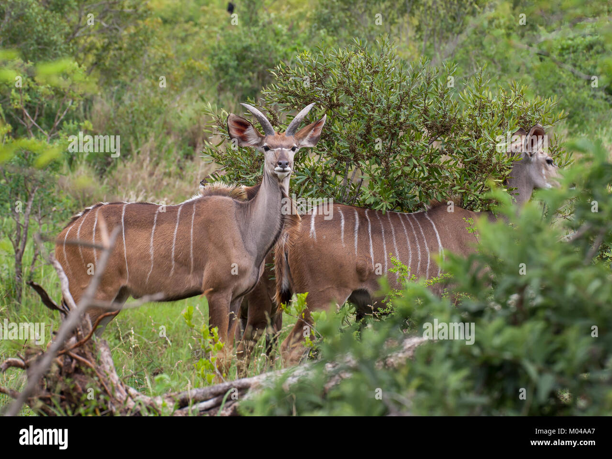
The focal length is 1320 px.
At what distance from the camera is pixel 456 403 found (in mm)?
3353

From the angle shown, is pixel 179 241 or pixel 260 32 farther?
pixel 260 32

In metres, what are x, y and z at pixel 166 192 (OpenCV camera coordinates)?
(-1.86, -0.49, 17.60)

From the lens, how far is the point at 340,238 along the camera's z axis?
906 centimetres

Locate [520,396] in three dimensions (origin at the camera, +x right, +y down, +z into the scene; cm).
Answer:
(60, 47, 371)

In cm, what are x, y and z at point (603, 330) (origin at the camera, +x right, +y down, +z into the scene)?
(80, 27, 353)

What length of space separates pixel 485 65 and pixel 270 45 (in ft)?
38.4

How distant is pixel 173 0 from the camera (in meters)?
33.9

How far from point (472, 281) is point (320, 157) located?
604 centimetres

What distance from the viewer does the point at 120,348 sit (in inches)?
421

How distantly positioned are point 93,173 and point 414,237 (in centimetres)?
924

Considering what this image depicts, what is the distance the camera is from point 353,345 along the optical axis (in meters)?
3.65

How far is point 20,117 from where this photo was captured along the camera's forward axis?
18879mm

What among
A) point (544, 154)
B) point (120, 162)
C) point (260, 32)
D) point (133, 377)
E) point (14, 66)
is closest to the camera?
point (133, 377)

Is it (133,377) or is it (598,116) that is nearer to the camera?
(133,377)

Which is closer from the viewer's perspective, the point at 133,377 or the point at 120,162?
the point at 133,377

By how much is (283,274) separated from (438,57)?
36.5ft

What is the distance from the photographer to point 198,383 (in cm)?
675

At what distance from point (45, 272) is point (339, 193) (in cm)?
466

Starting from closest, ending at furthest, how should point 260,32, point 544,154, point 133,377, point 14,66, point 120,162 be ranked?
1. point 133,377
2. point 544,154
3. point 14,66
4. point 120,162
5. point 260,32

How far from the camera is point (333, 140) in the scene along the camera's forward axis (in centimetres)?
955

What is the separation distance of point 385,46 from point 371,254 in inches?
59.3

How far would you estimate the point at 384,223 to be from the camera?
9460 millimetres
